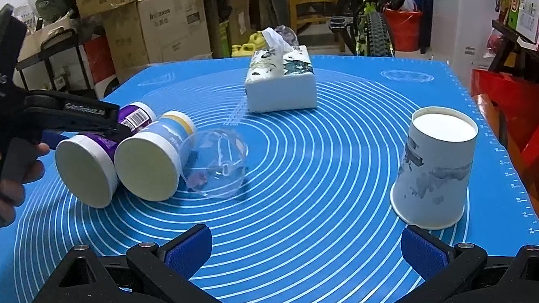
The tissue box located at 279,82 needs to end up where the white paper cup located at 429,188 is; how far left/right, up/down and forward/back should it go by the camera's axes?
12.3cm to the right, 11.6cm down and 16.0cm back
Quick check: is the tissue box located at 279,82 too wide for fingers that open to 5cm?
yes
